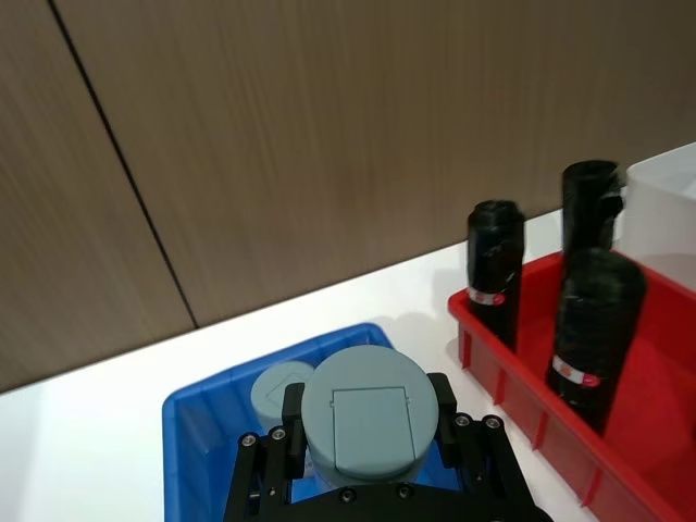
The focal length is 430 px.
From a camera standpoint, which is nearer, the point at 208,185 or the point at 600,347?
the point at 600,347

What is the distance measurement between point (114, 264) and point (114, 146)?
0.389 feet

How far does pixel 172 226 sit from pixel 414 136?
276mm

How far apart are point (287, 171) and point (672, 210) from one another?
37.1 cm

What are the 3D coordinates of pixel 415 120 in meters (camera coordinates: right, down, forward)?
(0.072, -0.148, 0.469)

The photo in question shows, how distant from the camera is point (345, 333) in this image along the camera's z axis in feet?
1.16

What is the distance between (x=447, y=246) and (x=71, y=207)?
1.410ft

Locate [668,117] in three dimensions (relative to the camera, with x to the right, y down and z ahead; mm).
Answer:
(459, -198, 611)

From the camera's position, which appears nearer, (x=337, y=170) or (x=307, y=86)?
(x=307, y=86)

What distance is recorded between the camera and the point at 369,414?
157 mm

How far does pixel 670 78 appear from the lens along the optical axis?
576 millimetres

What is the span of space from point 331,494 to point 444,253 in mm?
456

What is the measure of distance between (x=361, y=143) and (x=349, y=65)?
0.08 m

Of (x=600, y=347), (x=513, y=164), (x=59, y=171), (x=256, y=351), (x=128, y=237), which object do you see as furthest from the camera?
(x=513, y=164)

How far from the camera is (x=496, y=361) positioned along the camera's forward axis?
33.6 cm

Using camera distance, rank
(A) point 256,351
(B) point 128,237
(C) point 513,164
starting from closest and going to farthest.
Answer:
(B) point 128,237, (A) point 256,351, (C) point 513,164

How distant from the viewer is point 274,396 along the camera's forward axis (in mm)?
287

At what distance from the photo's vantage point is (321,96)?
420 millimetres

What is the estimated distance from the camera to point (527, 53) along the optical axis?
480 millimetres

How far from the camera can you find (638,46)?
53.1 centimetres

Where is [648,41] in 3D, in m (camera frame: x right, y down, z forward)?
(0.375, -0.268, 0.533)

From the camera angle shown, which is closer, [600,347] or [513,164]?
[600,347]

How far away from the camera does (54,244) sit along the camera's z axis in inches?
15.44
